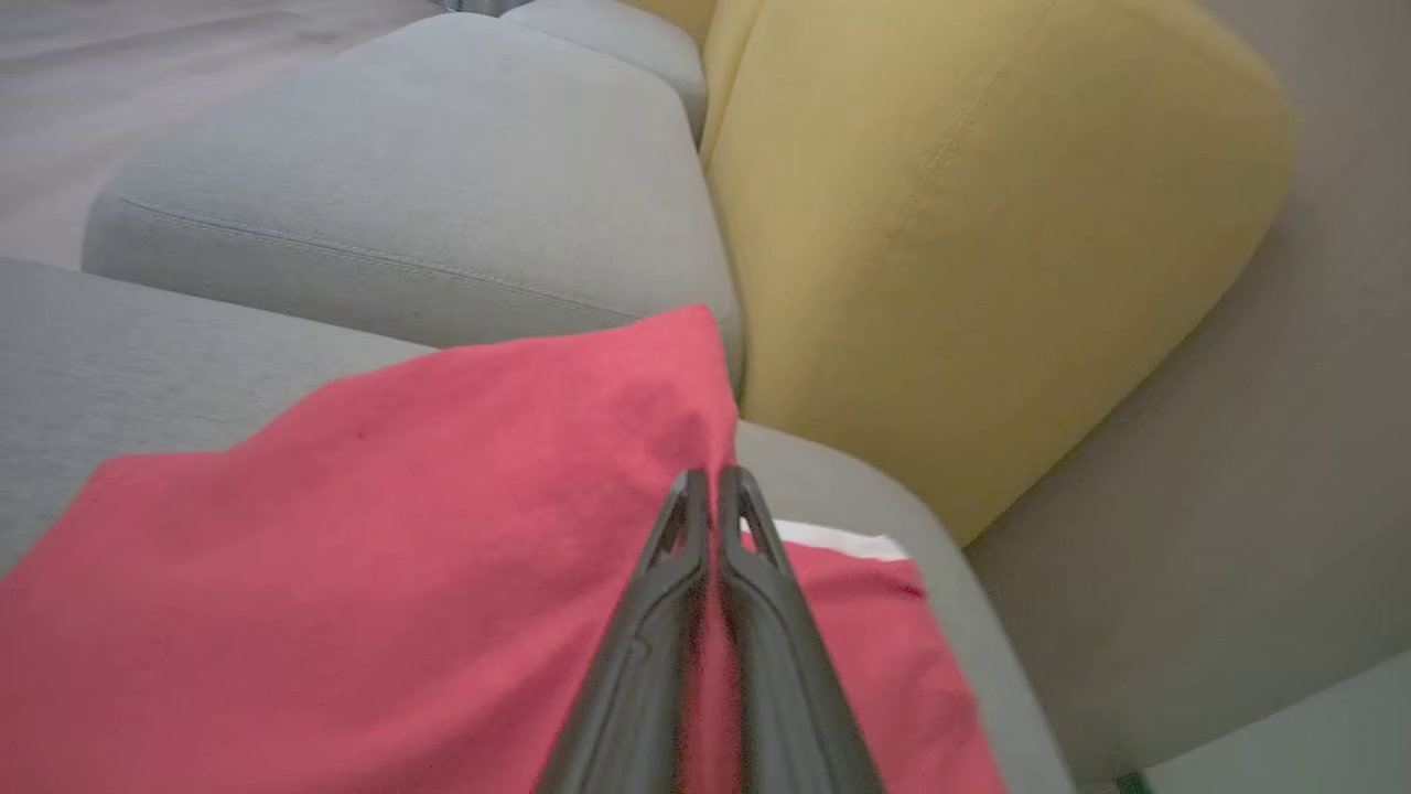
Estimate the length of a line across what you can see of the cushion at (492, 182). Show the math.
Real size ≈ 60.4 cm
Edges: (143, 152), (709, 202)
Size in pixels = √((709 − 143)² + (202 − 152)²) = 568 px
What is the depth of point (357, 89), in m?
0.577
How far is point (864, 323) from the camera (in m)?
0.419
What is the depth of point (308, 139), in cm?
47.3
